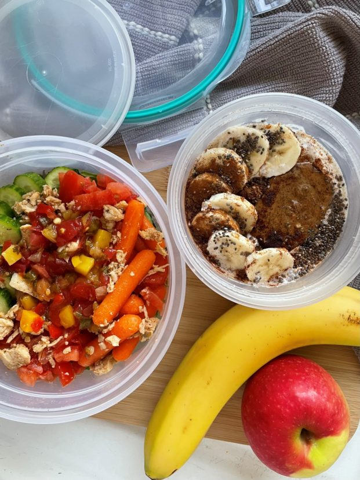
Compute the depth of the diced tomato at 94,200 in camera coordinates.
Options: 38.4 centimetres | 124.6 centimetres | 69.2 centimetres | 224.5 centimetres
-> 38.4 centimetres
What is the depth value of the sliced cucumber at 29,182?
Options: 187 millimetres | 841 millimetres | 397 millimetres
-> 397 millimetres
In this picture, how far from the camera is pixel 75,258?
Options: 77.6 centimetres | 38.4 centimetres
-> 38.4 centimetres
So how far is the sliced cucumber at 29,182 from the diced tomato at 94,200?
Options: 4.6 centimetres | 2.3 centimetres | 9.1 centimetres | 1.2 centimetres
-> 4.6 centimetres
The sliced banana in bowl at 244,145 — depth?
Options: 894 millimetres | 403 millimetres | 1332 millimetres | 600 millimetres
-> 403 millimetres
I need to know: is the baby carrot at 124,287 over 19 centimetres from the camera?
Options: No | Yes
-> Yes
